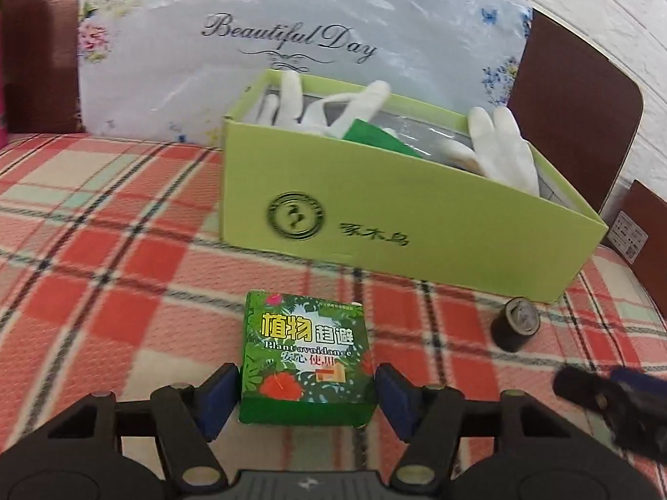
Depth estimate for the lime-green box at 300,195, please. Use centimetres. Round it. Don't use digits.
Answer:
twenty-one centimetres
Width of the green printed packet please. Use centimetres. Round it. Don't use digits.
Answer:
five centimetres
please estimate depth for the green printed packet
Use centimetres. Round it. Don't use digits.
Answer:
fourteen centimetres
